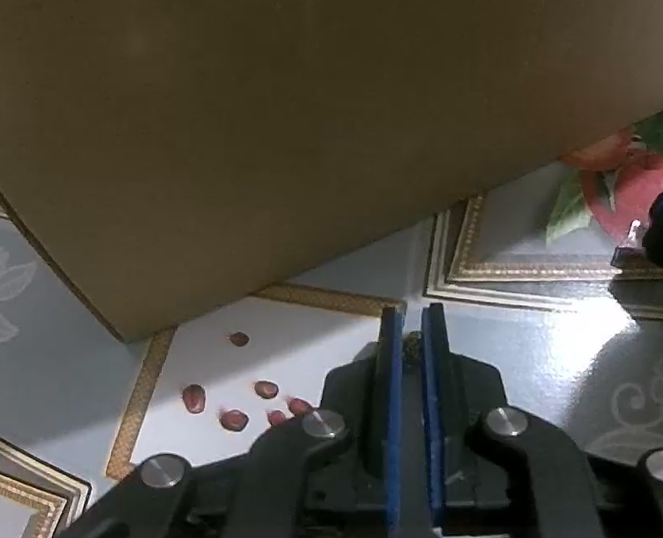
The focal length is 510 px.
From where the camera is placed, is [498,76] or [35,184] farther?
[498,76]

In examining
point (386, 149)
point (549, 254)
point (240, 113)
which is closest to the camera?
point (240, 113)

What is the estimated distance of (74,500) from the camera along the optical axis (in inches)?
4.62

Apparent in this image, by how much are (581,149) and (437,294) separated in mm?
80

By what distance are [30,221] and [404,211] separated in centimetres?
9.9

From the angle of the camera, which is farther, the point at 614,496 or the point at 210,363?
the point at 210,363

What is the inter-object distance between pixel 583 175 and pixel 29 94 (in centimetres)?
16.2

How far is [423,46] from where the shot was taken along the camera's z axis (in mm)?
95

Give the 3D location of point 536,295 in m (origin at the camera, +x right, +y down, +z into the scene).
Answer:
(0.057, 0.009, 0.137)

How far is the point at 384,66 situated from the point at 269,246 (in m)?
0.055

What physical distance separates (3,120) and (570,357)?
14.0 centimetres

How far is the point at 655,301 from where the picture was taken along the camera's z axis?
0.426 ft

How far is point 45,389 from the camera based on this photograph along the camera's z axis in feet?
0.444

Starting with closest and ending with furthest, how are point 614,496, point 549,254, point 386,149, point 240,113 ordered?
point 614,496 → point 240,113 → point 386,149 → point 549,254

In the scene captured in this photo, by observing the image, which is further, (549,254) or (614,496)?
(549,254)

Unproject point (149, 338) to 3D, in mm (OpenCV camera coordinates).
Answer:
(-53, 21, 142)

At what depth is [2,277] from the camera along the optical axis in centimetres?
15.9

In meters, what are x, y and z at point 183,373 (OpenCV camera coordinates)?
(-0.041, 0.029, 0.136)

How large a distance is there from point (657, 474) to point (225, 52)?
9.8 centimetres

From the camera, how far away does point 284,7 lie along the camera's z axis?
77 millimetres

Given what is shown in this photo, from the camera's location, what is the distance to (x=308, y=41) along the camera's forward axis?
8.5cm

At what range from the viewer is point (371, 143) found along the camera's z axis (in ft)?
0.375

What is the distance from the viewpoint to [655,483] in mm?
61
